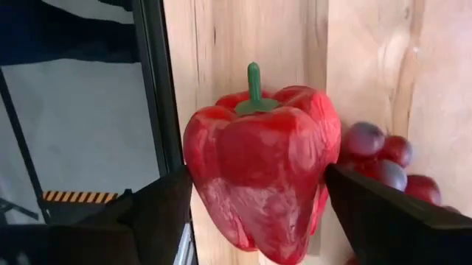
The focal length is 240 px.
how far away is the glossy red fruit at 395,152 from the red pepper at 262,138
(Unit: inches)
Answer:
3.2 in
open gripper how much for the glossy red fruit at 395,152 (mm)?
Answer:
15 mm
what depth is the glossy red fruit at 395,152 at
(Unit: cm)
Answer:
12.2 cm
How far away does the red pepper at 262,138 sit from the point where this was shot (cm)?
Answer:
8.4 cm
